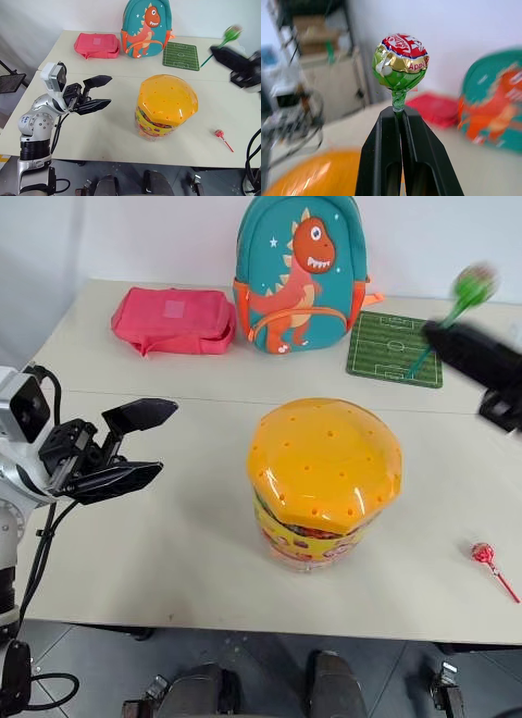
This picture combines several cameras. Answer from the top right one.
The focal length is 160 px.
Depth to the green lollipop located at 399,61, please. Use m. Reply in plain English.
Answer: The green lollipop located at 399,61 lies at roughly 0.072 meters from the camera.
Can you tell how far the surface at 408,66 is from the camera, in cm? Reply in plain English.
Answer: The surface at 408,66 appears at a camera distance of 7.3 centimeters.
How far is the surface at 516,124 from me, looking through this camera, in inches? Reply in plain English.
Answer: Measured from the camera, the surface at 516,124 is 15.4 inches away.
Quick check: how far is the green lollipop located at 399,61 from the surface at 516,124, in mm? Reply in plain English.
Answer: The green lollipop located at 399,61 and the surface at 516,124 sit about 455 millimeters from each other.
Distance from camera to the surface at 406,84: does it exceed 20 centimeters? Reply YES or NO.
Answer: NO
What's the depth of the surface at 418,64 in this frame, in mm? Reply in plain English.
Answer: Along the camera's viewing axis, the surface at 418,64 is 74 millimeters out.
